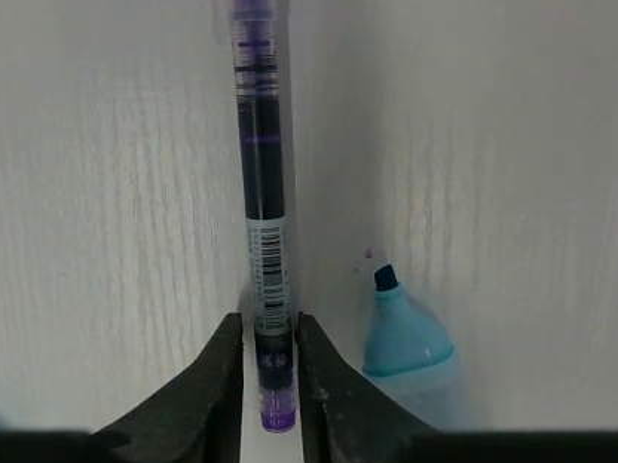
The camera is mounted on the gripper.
Can you estimate how far the point at (525,223) is from the point at (266,349)? (Unit: cm) Return JSON. Answer: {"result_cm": 7.0}
What's the z-distance of the point at (266,349) from the camera? (Unit: cm) Return JSON. Answer: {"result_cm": 14.5}
The point at (315,244) is how far from the point at (245,353)? (Unit: cm) Return JSON. Answer: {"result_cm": 3.6}
depth of the point at (245,353)
(Unit: cm) Return JSON. Answer: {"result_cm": 15.4}
Where along the depth axis is the point at (315,244), counting from the camera? (Unit: cm) Return JSON. Answer: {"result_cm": 14.5}
Tell me if the point at (39,328) is nearer to the camera than 11 centimetres. Return JSON. Answer: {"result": false}
distance camera the point at (349,215)
(Unit: cm) Return JSON. Answer: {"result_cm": 14.3}
